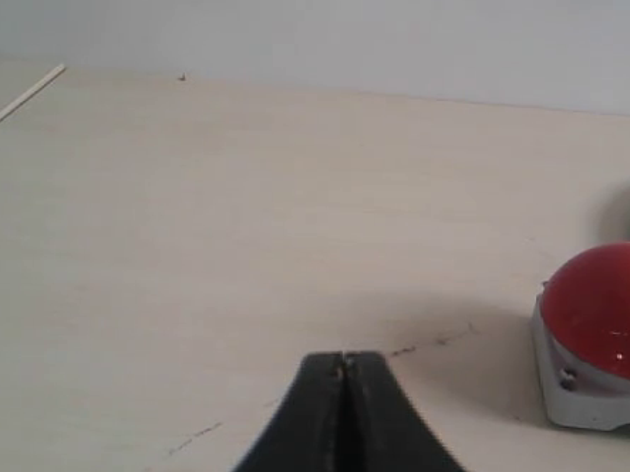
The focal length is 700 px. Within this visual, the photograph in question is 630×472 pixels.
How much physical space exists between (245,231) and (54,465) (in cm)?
20.6

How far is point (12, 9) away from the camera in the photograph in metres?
0.701

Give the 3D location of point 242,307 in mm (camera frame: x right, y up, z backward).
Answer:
(-43, -43, -423)

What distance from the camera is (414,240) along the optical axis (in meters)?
0.484

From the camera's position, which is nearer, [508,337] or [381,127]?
[508,337]

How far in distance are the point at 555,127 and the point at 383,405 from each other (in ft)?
1.953

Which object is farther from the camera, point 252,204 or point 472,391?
point 252,204

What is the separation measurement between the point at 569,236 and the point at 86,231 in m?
0.336

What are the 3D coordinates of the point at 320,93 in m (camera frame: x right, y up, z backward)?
(0.006, 0.142, -0.693)

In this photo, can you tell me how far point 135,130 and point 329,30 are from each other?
0.203 metres

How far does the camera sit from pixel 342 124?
2.084 feet

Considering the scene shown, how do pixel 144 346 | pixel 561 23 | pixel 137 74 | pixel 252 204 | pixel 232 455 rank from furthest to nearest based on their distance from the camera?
1. pixel 137 74
2. pixel 561 23
3. pixel 252 204
4. pixel 144 346
5. pixel 232 455

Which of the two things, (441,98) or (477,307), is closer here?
(477,307)

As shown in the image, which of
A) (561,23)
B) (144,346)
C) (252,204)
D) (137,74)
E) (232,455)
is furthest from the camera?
(137,74)

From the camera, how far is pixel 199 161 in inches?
22.53

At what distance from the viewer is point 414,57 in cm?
66.2

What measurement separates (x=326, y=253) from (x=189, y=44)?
327 millimetres

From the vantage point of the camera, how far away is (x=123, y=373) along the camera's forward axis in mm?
378

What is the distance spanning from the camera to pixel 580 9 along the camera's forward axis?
2.012 feet

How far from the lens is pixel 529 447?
0.341 metres

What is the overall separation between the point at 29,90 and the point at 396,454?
0.686 meters

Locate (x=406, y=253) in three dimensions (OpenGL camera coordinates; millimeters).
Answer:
(62, -12, -471)

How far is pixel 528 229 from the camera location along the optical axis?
497mm
